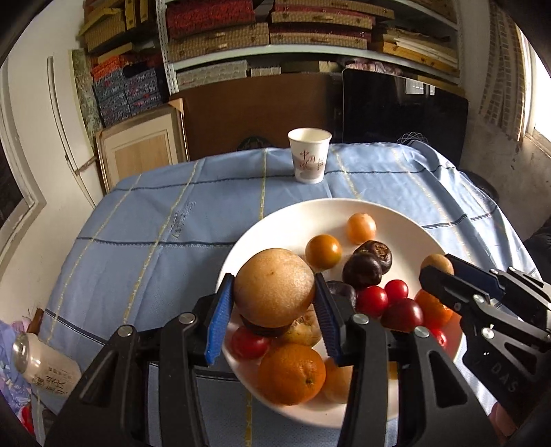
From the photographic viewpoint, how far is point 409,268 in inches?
8.40

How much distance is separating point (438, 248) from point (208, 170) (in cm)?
43.5

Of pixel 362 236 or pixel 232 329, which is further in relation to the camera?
pixel 362 236

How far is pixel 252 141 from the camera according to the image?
1106 mm

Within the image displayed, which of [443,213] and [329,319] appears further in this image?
[443,213]

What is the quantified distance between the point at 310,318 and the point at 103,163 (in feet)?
4.877

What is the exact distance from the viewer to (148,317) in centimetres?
19.8

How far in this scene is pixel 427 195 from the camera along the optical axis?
32.2 cm

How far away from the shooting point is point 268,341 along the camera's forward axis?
0.144 m

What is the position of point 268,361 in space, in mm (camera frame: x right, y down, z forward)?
(-3, 87, 117)

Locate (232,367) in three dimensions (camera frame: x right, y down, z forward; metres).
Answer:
(-0.030, 0.106, 0.131)

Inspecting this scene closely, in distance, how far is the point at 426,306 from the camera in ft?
0.479

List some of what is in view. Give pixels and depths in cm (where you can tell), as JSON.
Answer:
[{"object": "dark screen", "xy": [403, 113], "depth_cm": 90.7}, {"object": "white plate", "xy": [276, 220], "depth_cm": 24.9}, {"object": "pale bottle", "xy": [45, 364]}, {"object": "large round tan pear", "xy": [274, 287], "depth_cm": 10.1}, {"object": "white paper cup", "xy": [309, 155], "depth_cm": 32.6}, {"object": "blue tablecloth", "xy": [145, 241], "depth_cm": 28.9}]

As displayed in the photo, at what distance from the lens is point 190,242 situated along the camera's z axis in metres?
0.281

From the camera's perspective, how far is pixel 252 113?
1013 millimetres

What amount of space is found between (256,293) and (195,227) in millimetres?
231

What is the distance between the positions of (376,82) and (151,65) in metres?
1.328

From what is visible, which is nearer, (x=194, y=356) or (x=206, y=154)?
(x=194, y=356)
